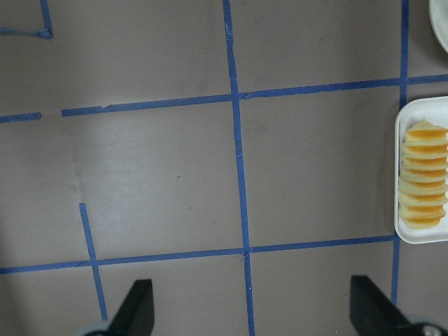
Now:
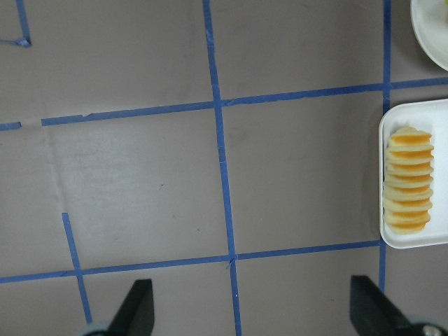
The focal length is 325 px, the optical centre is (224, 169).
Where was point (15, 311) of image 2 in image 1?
[31, 300]
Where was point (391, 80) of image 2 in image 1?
[408, 75]
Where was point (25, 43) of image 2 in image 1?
[47, 34]
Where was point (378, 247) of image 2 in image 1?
[392, 242]
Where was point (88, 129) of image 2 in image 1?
[107, 120]
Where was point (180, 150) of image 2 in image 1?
[197, 143]
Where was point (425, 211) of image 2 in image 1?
[440, 205]
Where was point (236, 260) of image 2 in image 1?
[251, 253]
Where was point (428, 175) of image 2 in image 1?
[443, 170]
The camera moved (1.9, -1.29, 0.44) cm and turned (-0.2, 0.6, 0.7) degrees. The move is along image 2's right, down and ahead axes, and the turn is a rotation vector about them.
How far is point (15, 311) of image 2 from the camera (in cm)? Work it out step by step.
In image 1: (31, 300)
Lens distortion: small
Corrected for the turn = (31, 300) rotated by (0.2, -0.6, -0.7) degrees = (28, 302)
Shift in x = 28 - 15 = 13 px
Pixels from centre = 28 - 224 = -196 px
Depth = (focal length × move right - pixels from centre × move ahead) / shift = (325 × 1.9 - (-196) × 0.44) / 13 = (617.5 - (-86.24)) / 13 = 703.74 / 13 = 54.1 cm
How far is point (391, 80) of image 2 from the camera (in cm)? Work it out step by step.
In image 1: (408, 75)
Lens distortion: small
Corrected for the turn = (408, 75) rotated by (0.2, -0.6, -0.7) degrees = (403, 72)
Shift in x = 403 - 391 = 12 px
Pixels from centre = 403 - 224 = 179 px
Depth = (focal length × move right - pixels from centre × move ahead) / shift = (325 × 1.9 - 179 × 0.44) / 12 = (617.5 - 78.76) / 12 = 538.74 / 12 = 44.9 cm
